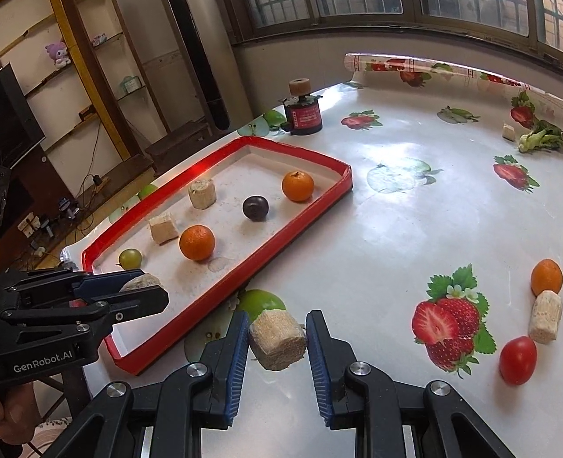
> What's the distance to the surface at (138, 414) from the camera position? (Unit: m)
0.06 m.
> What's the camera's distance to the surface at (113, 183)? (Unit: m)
1.62 m.
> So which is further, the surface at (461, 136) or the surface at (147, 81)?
The surface at (147, 81).
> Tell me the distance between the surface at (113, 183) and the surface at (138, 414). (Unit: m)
1.97 m.
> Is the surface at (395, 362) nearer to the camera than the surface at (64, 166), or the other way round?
The surface at (395, 362).
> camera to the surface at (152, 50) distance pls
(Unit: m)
1.62 m.
